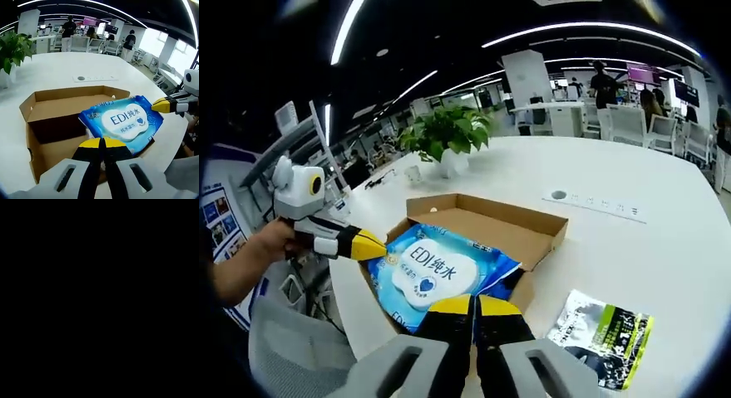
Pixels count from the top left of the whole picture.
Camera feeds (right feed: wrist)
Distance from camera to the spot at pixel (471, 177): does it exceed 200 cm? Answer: no
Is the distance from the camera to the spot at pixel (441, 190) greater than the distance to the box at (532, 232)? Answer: yes
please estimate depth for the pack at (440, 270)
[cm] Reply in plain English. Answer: Relative to the camera, the pack at (440, 270) sits at a depth of 16.5 cm.
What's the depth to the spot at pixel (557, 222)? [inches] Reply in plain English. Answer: The depth of the spot at pixel (557, 222) is 11.8 in.
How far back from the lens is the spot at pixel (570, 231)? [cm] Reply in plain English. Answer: The z-distance from the camera to the spot at pixel (570, 231) is 31.9 cm.
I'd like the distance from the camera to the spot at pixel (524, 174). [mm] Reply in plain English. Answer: Along the camera's viewing axis, the spot at pixel (524, 174) is 569 mm out.
